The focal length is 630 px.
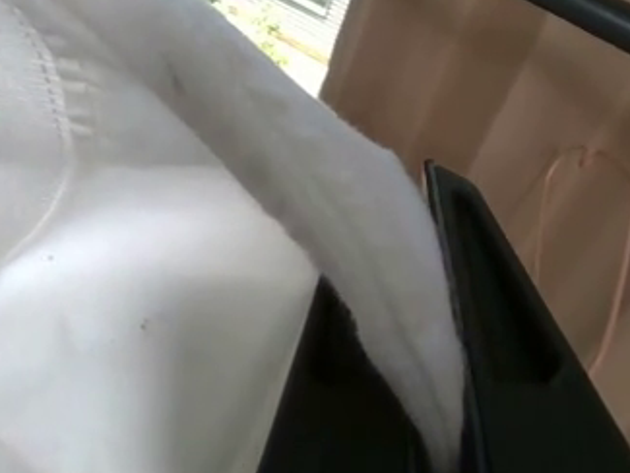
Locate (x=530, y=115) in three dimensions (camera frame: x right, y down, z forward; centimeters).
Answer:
(21.7, -12.2, 61.1)

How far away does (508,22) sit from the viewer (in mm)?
579

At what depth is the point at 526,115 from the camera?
613 mm

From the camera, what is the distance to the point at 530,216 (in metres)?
0.660

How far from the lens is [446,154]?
26.91 inches

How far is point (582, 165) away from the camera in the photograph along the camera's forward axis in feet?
1.994

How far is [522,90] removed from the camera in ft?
1.983

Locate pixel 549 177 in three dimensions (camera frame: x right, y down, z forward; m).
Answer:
(0.244, -0.061, 0.631)

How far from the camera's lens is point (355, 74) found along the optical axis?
68.8 centimetres

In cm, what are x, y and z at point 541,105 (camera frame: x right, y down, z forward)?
(22.5, -13.0, 60.1)

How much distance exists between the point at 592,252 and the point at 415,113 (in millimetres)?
241

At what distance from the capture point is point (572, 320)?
692 mm

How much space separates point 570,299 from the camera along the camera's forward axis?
0.681 meters
